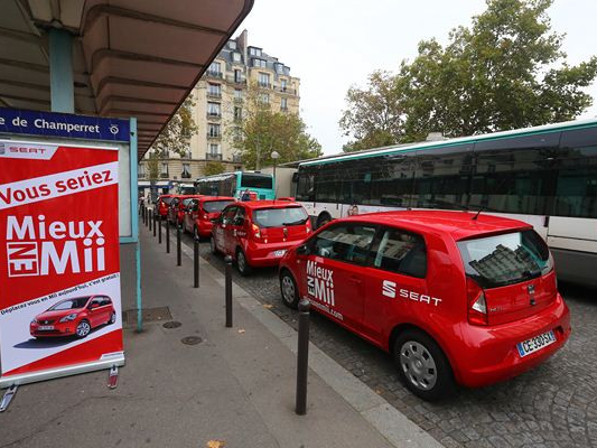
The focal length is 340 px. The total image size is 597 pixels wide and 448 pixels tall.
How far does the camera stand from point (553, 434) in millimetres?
2607

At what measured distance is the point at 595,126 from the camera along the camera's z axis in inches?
219

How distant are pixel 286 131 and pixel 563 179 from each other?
32.8 m

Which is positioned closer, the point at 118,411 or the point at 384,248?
the point at 118,411

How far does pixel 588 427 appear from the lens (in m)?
2.68

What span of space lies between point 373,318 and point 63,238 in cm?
312

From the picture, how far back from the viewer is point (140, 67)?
6575 mm

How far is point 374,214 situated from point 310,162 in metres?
10.9

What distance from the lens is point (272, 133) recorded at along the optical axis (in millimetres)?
36622

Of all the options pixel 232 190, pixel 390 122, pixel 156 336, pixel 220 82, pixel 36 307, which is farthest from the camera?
pixel 220 82

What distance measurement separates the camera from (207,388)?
3.11 m

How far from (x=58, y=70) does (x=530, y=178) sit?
8.02m

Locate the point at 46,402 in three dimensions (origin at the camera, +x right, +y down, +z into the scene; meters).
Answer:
(-2.15, 1.52, 2.84)

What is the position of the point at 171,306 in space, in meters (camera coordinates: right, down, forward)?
(-1.98, 1.29, 5.24)

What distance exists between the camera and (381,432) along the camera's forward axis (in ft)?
8.49

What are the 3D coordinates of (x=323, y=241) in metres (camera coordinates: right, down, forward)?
(0.33, 0.23, 4.48)

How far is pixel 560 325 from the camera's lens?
311cm

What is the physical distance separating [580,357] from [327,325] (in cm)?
288

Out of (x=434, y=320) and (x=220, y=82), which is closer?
(x=434, y=320)

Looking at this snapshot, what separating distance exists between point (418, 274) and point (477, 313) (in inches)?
21.8

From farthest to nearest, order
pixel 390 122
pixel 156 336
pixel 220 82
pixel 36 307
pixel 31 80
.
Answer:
1. pixel 220 82
2. pixel 390 122
3. pixel 31 80
4. pixel 156 336
5. pixel 36 307

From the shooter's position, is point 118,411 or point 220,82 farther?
point 220,82

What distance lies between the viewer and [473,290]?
2.73m
